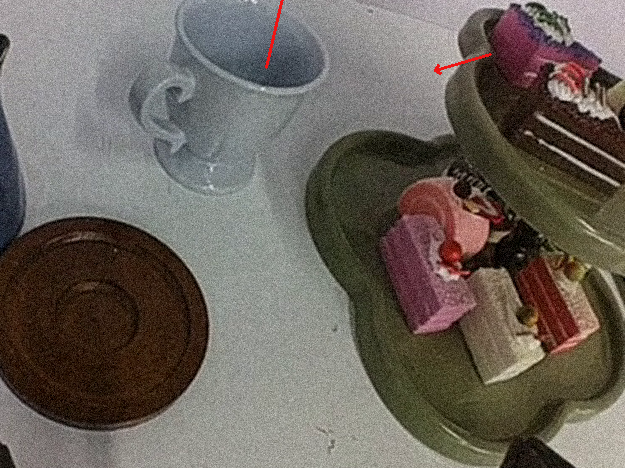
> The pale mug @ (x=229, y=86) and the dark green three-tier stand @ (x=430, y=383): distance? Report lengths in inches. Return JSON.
{"estimate_in": 7.9}
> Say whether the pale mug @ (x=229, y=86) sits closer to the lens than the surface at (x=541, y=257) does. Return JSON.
{"estimate": true}
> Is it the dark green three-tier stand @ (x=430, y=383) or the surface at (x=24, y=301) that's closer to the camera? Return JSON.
{"estimate": "surface at (x=24, y=301)"}
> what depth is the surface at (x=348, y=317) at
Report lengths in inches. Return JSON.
{"estimate_in": 13.0}
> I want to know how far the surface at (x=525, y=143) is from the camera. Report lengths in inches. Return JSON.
{"estimate_in": 10.1}
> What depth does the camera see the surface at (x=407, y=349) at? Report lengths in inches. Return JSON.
{"estimate_in": 12.9}
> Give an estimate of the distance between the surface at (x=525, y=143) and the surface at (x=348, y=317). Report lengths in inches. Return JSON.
{"estimate_in": 5.6}
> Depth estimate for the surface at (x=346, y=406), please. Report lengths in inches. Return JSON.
{"estimate_in": 11.7}
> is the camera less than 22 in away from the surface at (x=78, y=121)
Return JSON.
{"estimate": true}
